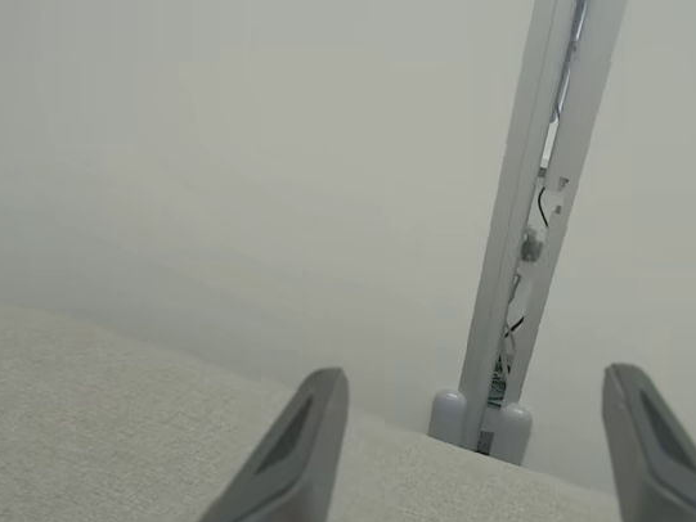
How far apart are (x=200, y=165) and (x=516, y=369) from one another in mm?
405

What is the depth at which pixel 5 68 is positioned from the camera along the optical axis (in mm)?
794

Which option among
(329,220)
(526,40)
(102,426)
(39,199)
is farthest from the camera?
(39,199)

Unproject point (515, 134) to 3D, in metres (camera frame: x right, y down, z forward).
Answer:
(0.155, -0.119, 0.589)

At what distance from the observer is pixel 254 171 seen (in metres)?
0.71

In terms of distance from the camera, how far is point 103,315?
0.86 m

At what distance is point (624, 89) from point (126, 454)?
476 mm

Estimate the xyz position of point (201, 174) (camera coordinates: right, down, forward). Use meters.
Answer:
(-0.153, -0.091, 0.737)

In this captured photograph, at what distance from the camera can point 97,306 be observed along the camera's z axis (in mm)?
860

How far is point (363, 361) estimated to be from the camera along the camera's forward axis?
2.391ft

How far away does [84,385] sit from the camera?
439 millimetres

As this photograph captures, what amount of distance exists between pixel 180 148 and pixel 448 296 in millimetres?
327

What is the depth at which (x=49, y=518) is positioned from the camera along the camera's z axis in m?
0.32

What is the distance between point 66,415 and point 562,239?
1.440ft

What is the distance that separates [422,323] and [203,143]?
29.8 centimetres

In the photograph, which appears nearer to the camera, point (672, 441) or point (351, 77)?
point (672, 441)

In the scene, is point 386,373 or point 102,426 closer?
point 102,426

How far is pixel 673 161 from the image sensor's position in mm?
535

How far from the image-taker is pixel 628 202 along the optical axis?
56.3 cm

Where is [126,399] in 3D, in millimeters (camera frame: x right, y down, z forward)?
(-139, 89, 428)

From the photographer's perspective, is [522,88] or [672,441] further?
[522,88]

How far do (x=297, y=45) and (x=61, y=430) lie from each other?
415 millimetres

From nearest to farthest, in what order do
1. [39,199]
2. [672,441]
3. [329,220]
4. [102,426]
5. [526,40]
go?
1. [672,441]
2. [102,426]
3. [526,40]
4. [329,220]
5. [39,199]
